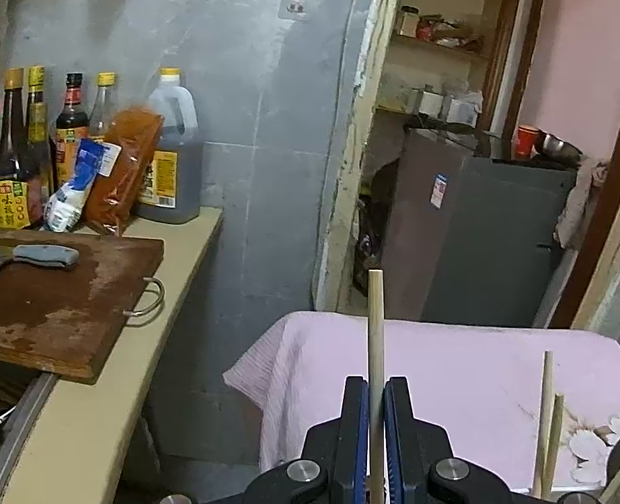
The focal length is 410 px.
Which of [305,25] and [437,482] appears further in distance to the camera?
[305,25]

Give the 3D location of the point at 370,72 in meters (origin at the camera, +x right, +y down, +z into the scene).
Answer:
(0.096, -0.318, 0.678)

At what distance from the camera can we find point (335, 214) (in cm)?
78.6

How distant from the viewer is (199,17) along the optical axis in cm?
61.6

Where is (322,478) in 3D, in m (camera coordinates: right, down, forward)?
(0.001, 0.045, 0.075)

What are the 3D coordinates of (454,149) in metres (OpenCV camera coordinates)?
(0.418, -0.311, 1.152)

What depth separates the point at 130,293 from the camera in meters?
0.42

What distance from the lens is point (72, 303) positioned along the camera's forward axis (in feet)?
1.26

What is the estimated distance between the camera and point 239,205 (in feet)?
2.50

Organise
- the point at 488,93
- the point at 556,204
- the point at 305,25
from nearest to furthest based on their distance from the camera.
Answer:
the point at 305,25
the point at 556,204
the point at 488,93

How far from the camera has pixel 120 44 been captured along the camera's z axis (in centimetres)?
62.5

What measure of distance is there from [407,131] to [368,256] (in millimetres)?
577

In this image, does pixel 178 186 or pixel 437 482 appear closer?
pixel 437 482

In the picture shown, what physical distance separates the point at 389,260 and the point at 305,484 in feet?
5.19

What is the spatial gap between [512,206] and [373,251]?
0.74 m

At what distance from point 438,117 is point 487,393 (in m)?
1.74

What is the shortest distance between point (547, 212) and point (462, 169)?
360 mm

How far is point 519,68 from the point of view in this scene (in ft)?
5.38

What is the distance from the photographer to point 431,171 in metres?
1.29

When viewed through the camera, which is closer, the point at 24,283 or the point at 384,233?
the point at 24,283

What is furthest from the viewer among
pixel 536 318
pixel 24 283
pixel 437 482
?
pixel 536 318

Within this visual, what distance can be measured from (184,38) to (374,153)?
1454mm

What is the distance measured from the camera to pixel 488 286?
127.7 centimetres
